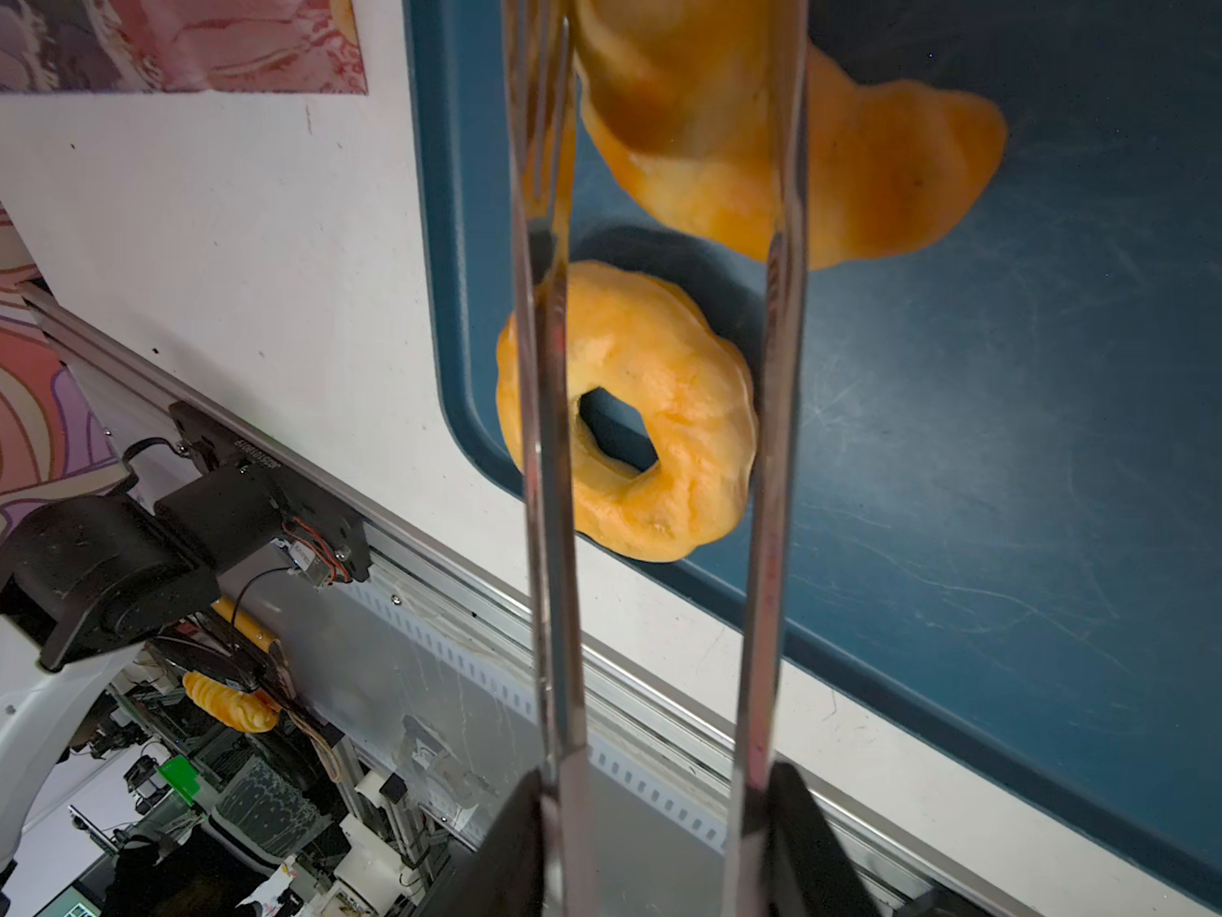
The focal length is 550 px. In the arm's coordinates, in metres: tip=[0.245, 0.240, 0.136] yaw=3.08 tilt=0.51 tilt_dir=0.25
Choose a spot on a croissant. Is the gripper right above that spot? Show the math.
Croissant: pixel (868, 170)
Going straight down, the gripper lands at: (655, 801)
Offset right in the image ≈ 0.001 m
Offset up in the image ≈ 0.081 m
Image right, in the arm's axes = (cos(yaw), sin(yaw)) = (cos(3.08), sin(3.08)) = (-0.998, 0.062)
Image up, in the arm's axes = (-sin(yaw), cos(yaw)) = (-0.062, -0.998)
Move = offset right × image right + offset up × image up = 0.001 × (-0.998, 0.062) + 0.081 × (-0.062, -0.998) = (-0.006, -0.081) m
New position = tip + move = (0.245, 0.240) + (-0.006, -0.081) = (0.239, 0.159) m
Length of the move = √((-0.006)² + (-0.081)²) = 0.081 m
Lined up (within 0.02 m)? 0.081 ≥ 0.02, so no
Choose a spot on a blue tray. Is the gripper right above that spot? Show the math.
Blue tray: pixel (1081, 507)
Going straight down, the gripper lands at: (655, 801)
Offset right in the image ≈ 0.070 m
Offset up in the image ≈ 0.004 m
Image right, in the arm's axes = (cos(yaw), sin(yaw)) = (cos(3.08), sin(3.08)) = (-0.998, 0.062)
Image up, in the arm's axes = (-sin(yaw), cos(yaw)) = (-0.062, -0.998)
Move = offset right × image right + offset up × image up = 0.070 × (-0.998, 0.062) + 0.004 × (-0.062, -0.998) = (-0.070, 0.000) m
New position = tip + move = (0.245, 0.240) + (-0.070, 0.000) = (0.175, 0.240) m
Length of the move = √((-0.070)² + 0.000²) = 0.070 m
Lined up (within 0.02 m)? 0.070 ≥ 0.02, so no
